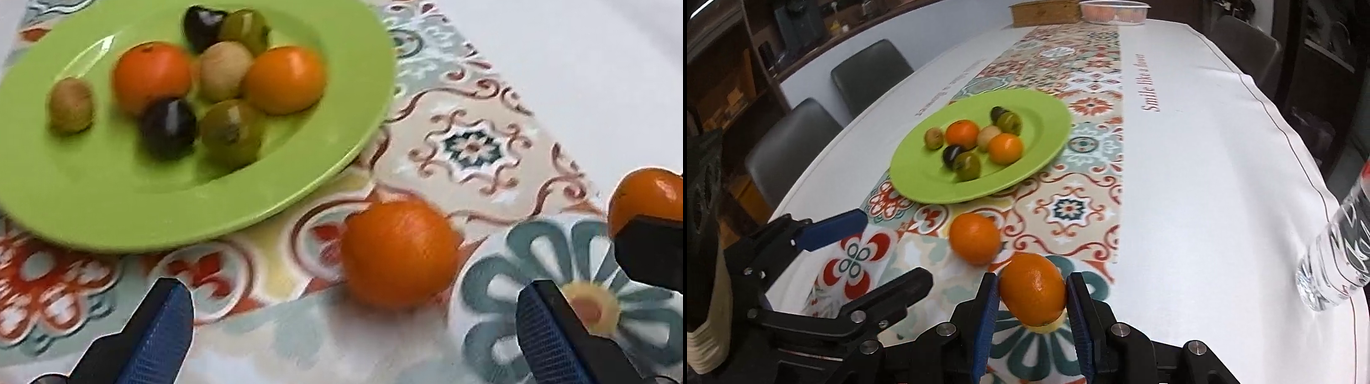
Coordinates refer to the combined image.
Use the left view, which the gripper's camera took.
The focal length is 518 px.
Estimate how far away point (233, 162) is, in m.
0.210
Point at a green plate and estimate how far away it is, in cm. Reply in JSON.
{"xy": [93, 186], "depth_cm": 20.7}
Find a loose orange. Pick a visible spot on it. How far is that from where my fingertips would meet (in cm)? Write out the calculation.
Where the fingertips would meet: pixel (353, 284), depth ≈ 13.1 cm
Loose orange: pixel (398, 254), depth ≈ 15.7 cm
Ahead = object depth − fingertip depth = 15.7 − 13.1 = 2.6 cm
Right of the fingertips ≈ 1.4 cm
Down from the fingertips ≈ -0.2 cm
Distance = √(ahead² + right² + down²) = √(2.6² + 1.4² + (-0.2)²) = 3.0 cm
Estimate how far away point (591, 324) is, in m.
0.168
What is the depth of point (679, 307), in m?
0.171
